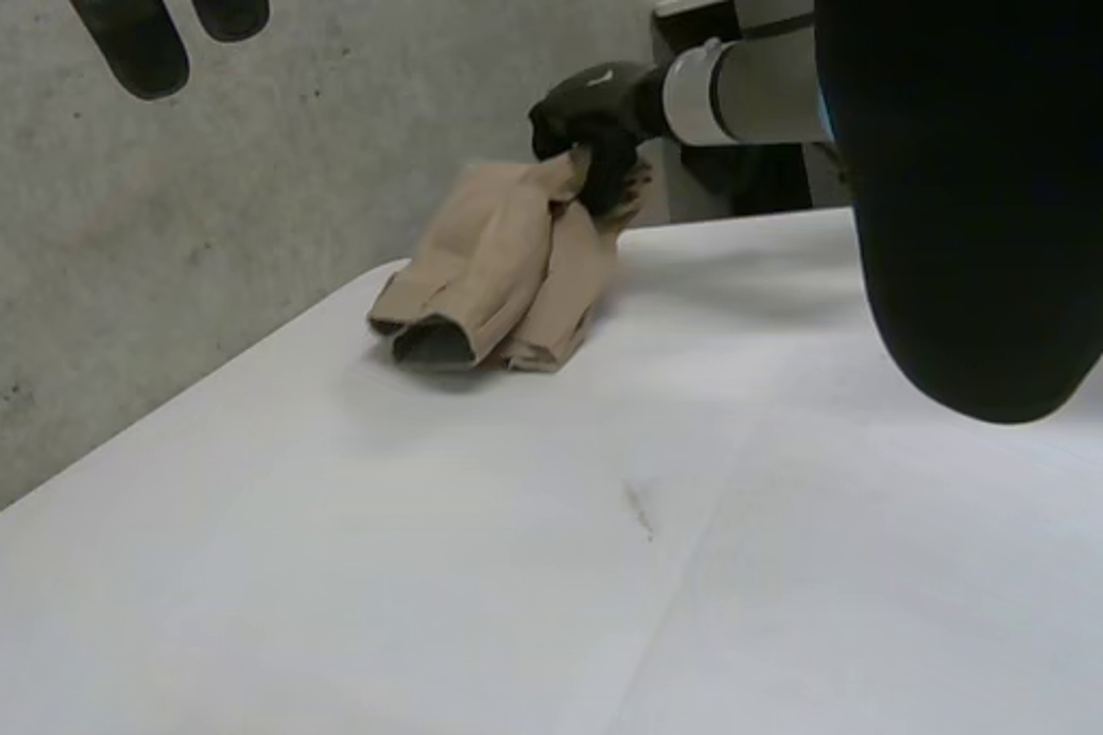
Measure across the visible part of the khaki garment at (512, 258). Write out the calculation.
Actual size ≈ 13.7 cm
Edges: (431, 223), (597, 296)
Size in pixels = sqrt((597 - 431)^2 + (296 - 223)^2) = 181 px
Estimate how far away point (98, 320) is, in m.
0.723
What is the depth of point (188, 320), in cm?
79.7
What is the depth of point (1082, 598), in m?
0.287
